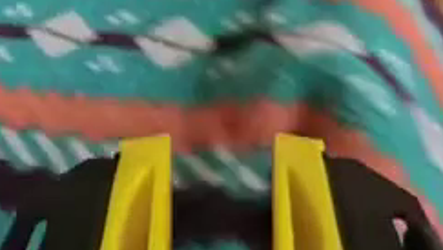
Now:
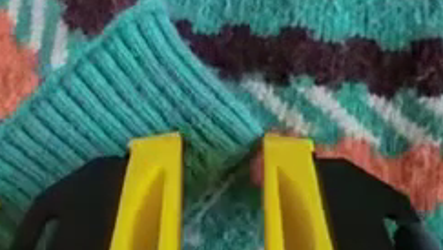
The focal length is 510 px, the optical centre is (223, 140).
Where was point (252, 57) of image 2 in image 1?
out of view
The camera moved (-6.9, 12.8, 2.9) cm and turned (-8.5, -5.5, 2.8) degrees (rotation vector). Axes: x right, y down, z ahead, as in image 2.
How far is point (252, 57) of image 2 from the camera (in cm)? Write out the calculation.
Same point in image 1: out of view, so can't triangulate
Depth ≈ 19.7 cm
